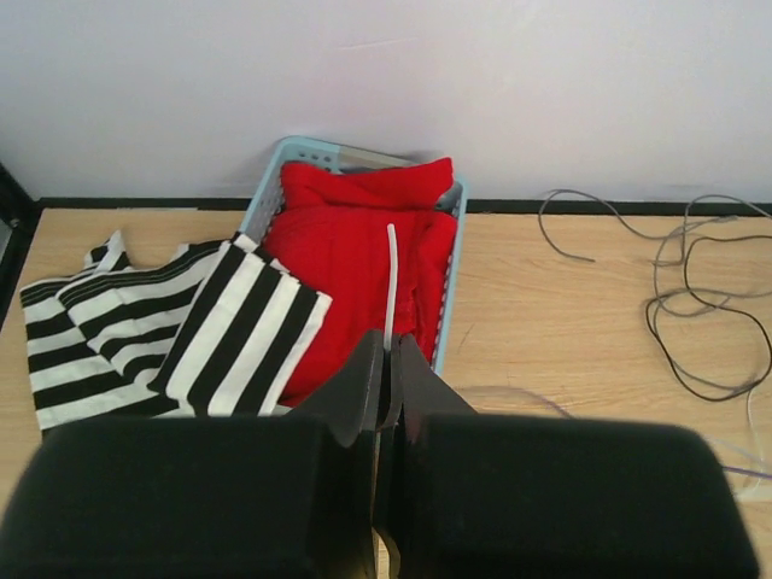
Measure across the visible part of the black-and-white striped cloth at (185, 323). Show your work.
Actual size ≈ 29.8 cm
Endpoints: (27, 336), (326, 312)
Apparent size = √((326 − 27)² + (336 − 312)²) = 300 px
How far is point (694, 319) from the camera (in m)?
0.554
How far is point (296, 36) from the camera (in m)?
0.412
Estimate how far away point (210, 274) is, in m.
0.422
